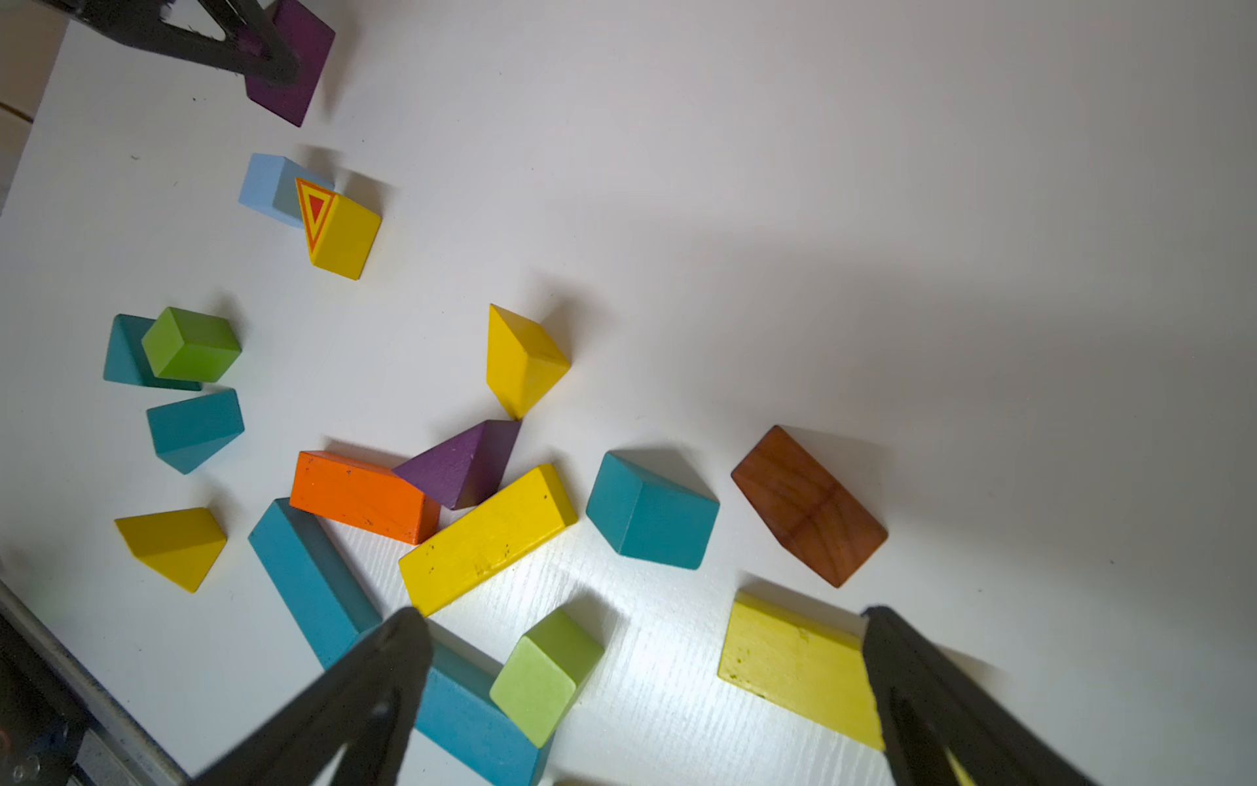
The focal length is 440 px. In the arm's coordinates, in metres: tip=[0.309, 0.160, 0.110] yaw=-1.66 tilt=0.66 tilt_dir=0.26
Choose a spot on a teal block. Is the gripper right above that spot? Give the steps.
Teal block: at (648, 514)
Spot straight below the gripper: (698, 547)
Error right in the picture ≈ -0.017 m
Error up in the picture ≈ 0.015 m
Picture right, in the arm's axes = (cos(yaw), sin(yaw)) = (cos(-1.66), sin(-1.66)) = (-0.089, -0.996)
Picture up, in the arm's axes = (-sin(yaw), cos(yaw)) = (0.996, -0.089)
Move = error right × picture right + error up × picture up = -0.017 × (-0.089, -0.996) + 0.015 × (0.996, -0.089) = (0.016, 0.016) m
Goal = tip + move = (0.309, 0.160) + (0.016, 0.016) = (0.325, 0.176) m
Length of the move = √(0.016² + 0.016²) = 0.023 m
Lined up (within 0.02 m)? 0.023 ≥ 0.02, so no
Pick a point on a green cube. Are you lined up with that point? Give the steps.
Green cube: at (190, 342)
Spot straight below the gripper: (698, 547)
Error right in the picture ≈ -0.297 m
Error up in the picture ≈ 0.097 m
Picture right, in the arm's axes = (cos(yaw), sin(yaw)) = (cos(-1.66), sin(-1.66)) = (-0.089, -0.996)
Picture up, in the arm's axes = (-sin(yaw), cos(yaw)) = (0.996, -0.089)
Move = error right × picture right + error up × picture up = -0.297 × (-0.089, -0.996) + 0.097 × (0.996, -0.089) = (0.123, 0.287) m
Goal = tip + move = (0.309, 0.160) + (0.123, 0.287) = (0.432, 0.447) m
Length of the move = √(0.123² + 0.287²) = 0.312 m
Lined up (within 0.02 m)? 0.312 ≥ 0.02, so no
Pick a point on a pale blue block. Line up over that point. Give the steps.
Pale blue block: at (268, 192)
Spot straight below the gripper: (698, 547)
Error right in the picture ≈ -0.244 m
Error up in the picture ≈ 0.176 m
Picture right, in the arm's axes = (cos(yaw), sin(yaw)) = (cos(-1.66), sin(-1.66)) = (-0.089, -0.996)
Picture up, in the arm's axes = (-sin(yaw), cos(yaw)) = (0.996, -0.089)
Move = error right × picture right + error up × picture up = -0.244 × (-0.089, -0.996) + 0.176 × (0.996, -0.089) = (0.197, 0.227) m
Goal = tip + move = (0.309, 0.160) + (0.197, 0.227) = (0.506, 0.387) m
Length of the move = √(0.197² + 0.227²) = 0.301 m
Lined up already (within 0.02 m)? 0.301 ≥ 0.02, so no
